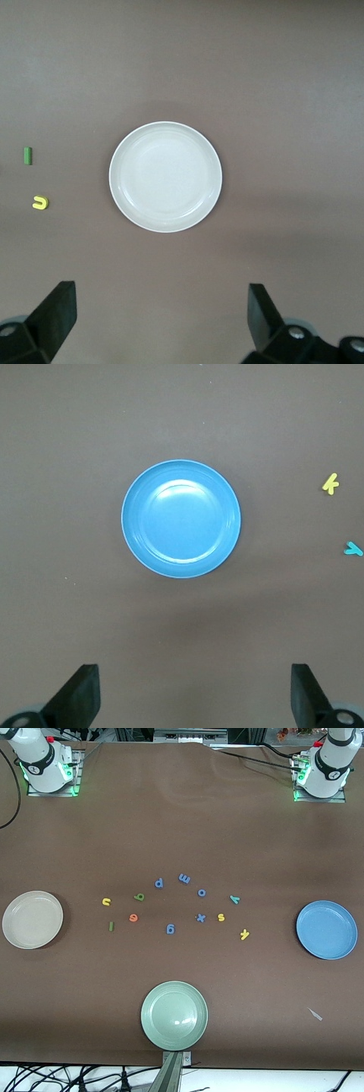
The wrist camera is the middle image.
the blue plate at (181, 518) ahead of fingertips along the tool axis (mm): 404
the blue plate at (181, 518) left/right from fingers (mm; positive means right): -52
